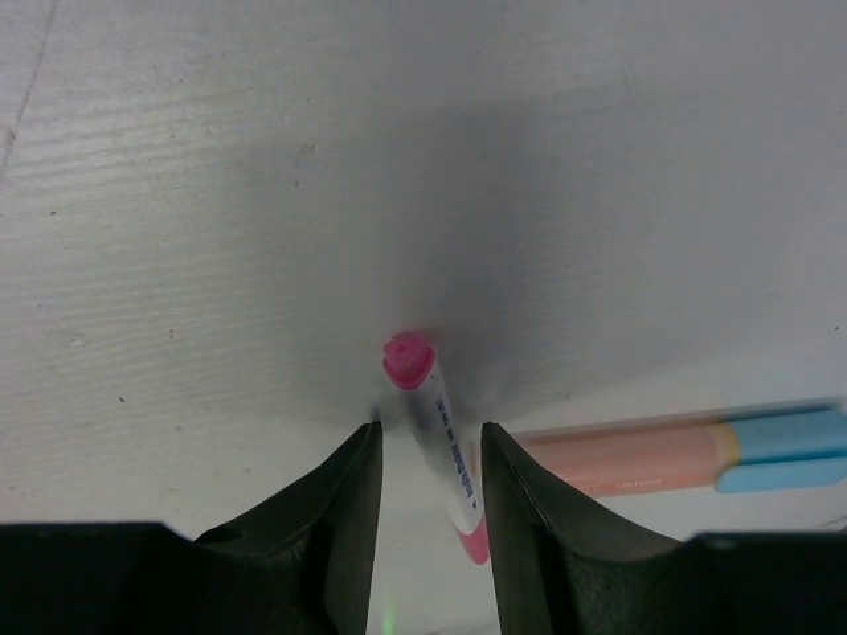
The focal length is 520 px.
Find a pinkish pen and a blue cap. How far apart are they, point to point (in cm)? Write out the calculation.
Pinkish pen: at (410, 363), depth ≈ 12.2 cm
Blue cap: at (798, 449), depth ≈ 15.4 cm
Offset in the image plane ≈ 11.8 cm
Depth offset = 15.4 - 12.2 = 3.2 cm
Total distance = sqrt(offset in the image plane^2 + depth offset^2) = sqrt(11.8^2 + 3.2^2) = 12.2 cm
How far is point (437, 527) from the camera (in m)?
0.203
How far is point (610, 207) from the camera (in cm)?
10.6
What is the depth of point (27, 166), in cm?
9.1
